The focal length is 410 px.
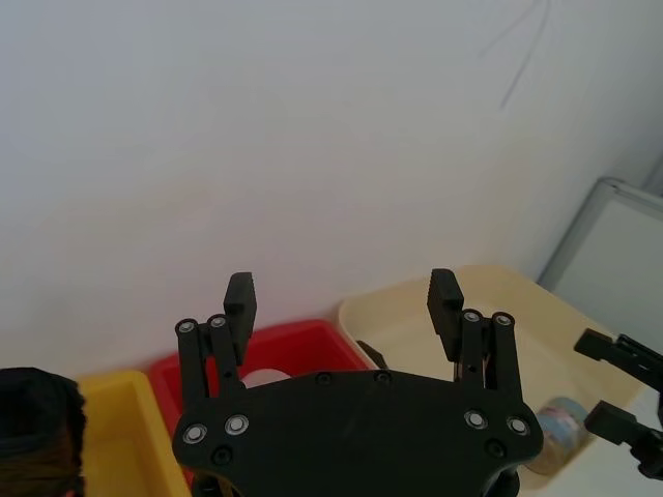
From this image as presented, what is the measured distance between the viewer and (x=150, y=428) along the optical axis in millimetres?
283

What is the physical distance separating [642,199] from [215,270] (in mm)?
677

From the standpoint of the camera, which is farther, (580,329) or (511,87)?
(580,329)

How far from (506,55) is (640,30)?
271 mm

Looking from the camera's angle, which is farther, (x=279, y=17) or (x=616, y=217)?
(x=616, y=217)

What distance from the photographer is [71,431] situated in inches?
7.41

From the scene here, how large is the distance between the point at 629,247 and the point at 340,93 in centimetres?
61.2

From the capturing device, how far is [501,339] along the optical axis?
0.453ft

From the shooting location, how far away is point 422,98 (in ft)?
1.23

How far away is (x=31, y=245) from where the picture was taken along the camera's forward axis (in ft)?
0.75

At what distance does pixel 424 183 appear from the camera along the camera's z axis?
453mm

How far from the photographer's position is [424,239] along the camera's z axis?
20.32 inches

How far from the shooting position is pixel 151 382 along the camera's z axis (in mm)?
319

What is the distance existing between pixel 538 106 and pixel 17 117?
1.689 feet

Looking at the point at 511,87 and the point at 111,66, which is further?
the point at 511,87

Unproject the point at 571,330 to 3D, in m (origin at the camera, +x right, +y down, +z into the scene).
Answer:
(0.357, 0.120, 0.600)

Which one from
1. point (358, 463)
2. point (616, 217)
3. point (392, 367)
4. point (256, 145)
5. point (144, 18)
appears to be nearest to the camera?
point (358, 463)

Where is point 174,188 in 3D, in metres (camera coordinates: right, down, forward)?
(-0.103, -0.040, 0.268)

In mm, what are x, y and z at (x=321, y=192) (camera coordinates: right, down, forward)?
(-8, -51, 359)

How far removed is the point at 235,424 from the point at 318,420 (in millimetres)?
20

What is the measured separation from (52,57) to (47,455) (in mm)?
184

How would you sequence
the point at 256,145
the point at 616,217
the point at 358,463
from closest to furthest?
the point at 358,463, the point at 256,145, the point at 616,217

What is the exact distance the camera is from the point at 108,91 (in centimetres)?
21.6
